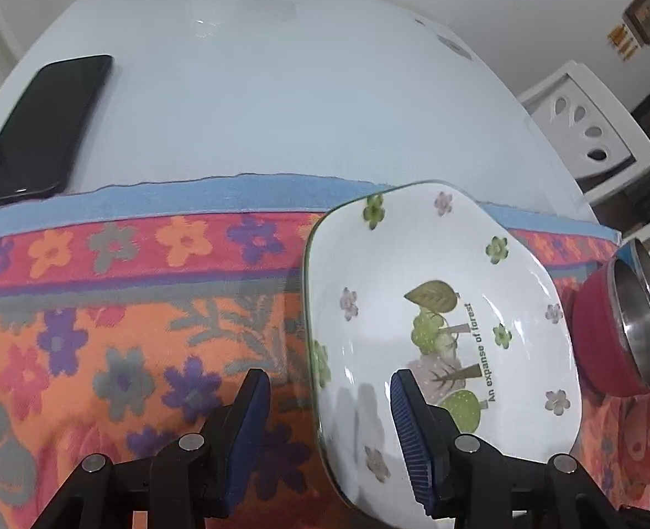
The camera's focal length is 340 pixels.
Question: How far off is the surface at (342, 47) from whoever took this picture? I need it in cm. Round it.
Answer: Close to 35 centimetres.

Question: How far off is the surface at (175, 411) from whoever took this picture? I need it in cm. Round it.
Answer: Close to 12 centimetres.

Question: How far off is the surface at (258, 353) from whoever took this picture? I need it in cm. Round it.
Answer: Close to 14 centimetres.

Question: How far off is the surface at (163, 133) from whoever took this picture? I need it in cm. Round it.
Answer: Close to 20 centimetres.

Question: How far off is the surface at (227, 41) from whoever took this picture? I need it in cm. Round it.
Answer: Close to 29 centimetres.

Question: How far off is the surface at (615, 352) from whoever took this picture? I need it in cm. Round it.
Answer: Close to 17 centimetres.

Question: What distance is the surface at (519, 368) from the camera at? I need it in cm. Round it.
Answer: Its depth is about 17 centimetres.

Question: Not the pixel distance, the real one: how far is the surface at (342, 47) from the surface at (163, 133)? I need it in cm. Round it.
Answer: My estimate is 27 centimetres.

